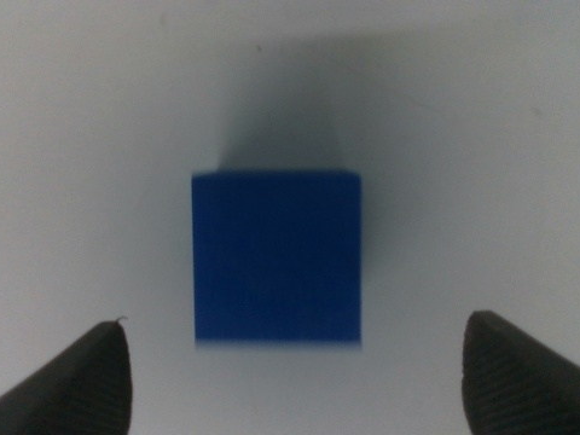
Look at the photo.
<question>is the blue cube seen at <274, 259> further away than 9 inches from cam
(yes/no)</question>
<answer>no</answer>
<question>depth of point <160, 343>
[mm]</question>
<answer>I'd estimate 213 millimeters.</answer>
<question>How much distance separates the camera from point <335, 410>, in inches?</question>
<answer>8.4 inches from the camera.</answer>
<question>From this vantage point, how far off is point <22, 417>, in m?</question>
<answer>0.079 meters, roughly.</answer>
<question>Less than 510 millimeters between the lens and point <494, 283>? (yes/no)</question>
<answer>yes</answer>
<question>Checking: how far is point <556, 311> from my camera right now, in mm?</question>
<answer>209 millimeters from the camera.</answer>
